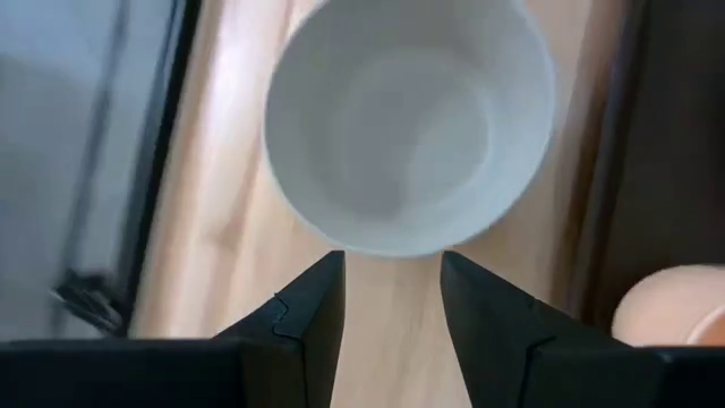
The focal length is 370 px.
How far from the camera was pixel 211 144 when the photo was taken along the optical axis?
0.326 m

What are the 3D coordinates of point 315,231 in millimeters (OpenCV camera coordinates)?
(-29, 15, 217)

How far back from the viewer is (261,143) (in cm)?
31.1

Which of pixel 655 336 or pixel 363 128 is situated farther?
pixel 363 128

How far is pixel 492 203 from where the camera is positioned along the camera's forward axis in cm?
20.1

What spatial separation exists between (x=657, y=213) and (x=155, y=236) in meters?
0.391

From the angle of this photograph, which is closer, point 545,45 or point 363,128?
point 545,45

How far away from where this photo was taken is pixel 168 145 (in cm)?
33.9

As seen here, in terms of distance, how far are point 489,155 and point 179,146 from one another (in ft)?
0.891

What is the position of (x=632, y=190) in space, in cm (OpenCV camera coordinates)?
(16.4, -1.0, 22.3)

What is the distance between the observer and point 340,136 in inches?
11.06

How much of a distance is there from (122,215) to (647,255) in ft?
1.352

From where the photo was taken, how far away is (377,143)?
0.279m

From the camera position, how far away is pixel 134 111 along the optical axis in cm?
35.9

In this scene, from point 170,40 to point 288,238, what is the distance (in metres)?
0.214

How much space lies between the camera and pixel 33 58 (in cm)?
41.4

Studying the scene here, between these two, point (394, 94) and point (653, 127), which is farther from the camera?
point (394, 94)

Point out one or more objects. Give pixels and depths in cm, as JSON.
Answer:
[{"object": "bowl", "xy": [409, 119], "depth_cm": 27.3}, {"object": "mug", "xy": [674, 306], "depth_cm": 15.7}]
